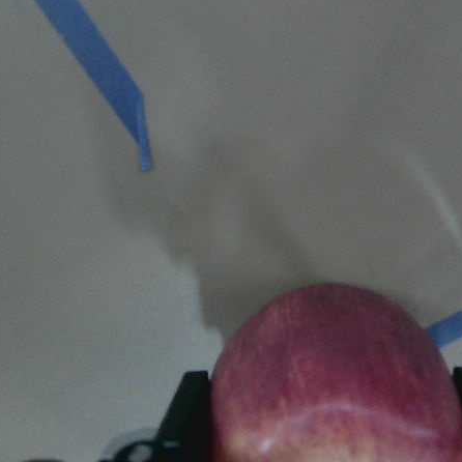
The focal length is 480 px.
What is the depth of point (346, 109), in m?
0.134
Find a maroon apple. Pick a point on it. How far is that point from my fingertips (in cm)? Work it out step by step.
Where the fingertips would meet: pixel (329, 388), depth ≈ 16.0 cm
Maroon apple: pixel (330, 376), depth ≈ 12.2 cm
Ahead = object depth - fingertip depth = 12.2 - 16.0 = -3.8 cm
Right of the fingertips ≈ -0.2 cm
Down from the fingertips ≈ -1.7 cm
Distance = √(ahead² + right² + down²) = √((-3.8)² + (-0.2)² + (-1.7)²) = 4.2 cm
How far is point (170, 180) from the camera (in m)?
0.140
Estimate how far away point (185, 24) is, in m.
0.126
